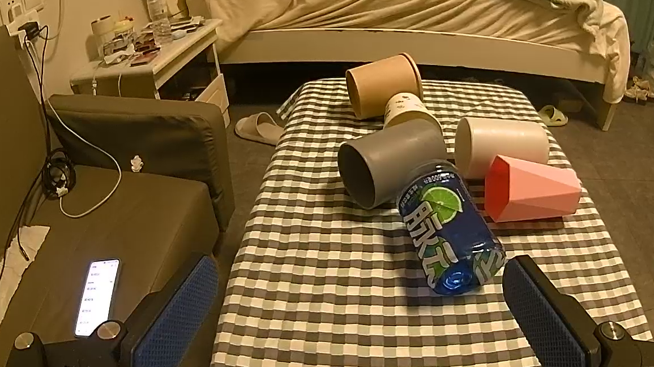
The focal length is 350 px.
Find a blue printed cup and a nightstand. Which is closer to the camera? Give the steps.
Blue printed cup: at (448, 232), depth ≈ 25.7 cm
Nightstand: at (157, 60), depth ≈ 85.1 cm
Compare the depths: 25.7 < 85.1
Answer: blue printed cup
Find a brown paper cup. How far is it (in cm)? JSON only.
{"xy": [380, 85], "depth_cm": 45.5}
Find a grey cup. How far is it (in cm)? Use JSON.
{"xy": [386, 160], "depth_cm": 32.7}
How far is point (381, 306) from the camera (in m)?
0.27
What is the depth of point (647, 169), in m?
1.18
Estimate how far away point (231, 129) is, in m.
1.40
